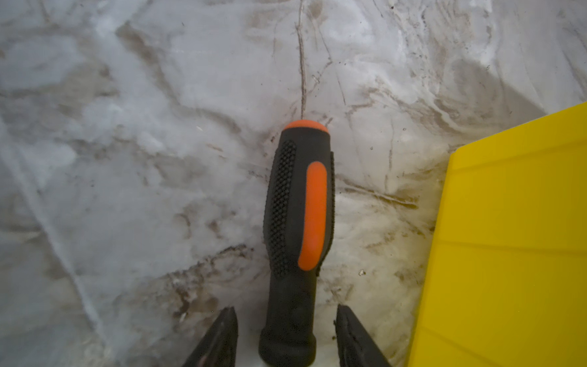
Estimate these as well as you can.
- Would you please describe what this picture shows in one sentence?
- A tool with a black and orange handle lies on a grey, marble-patterned surface between two dark gripper fingertips, with part of a bright yellow object at the right.
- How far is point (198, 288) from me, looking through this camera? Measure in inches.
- Point (198, 288) sits about 4 inches away.
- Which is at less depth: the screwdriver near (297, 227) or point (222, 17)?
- Going with the screwdriver near (297, 227).
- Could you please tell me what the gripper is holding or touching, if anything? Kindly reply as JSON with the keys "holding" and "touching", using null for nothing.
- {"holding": null, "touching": null}
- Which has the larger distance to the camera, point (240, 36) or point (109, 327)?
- Point (240, 36) is further.
